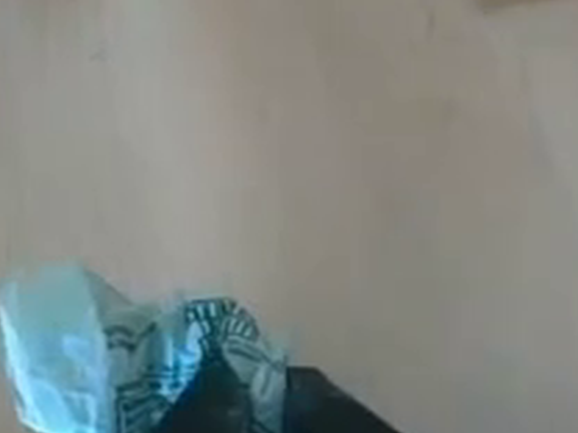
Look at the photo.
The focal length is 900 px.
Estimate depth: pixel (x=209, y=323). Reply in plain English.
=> In this image, the depth of pixel (x=209, y=323) is roughly 113 millimetres.
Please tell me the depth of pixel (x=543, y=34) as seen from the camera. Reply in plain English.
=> The range from the camera to pixel (x=543, y=34) is 132 millimetres.
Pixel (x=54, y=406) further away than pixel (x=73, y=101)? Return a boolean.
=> False
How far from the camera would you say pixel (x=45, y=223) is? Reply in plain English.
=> From the lens, pixel (x=45, y=223) is about 123 millimetres away.
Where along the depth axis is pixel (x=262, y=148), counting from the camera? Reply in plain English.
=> Measured from the camera, pixel (x=262, y=148) is 127 millimetres away.
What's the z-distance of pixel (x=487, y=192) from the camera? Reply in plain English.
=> The distance from the camera to pixel (x=487, y=192) is 123 millimetres.
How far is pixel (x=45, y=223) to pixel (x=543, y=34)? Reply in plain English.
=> The vector from pixel (x=45, y=223) to pixel (x=543, y=34) has a length of 75 millimetres.
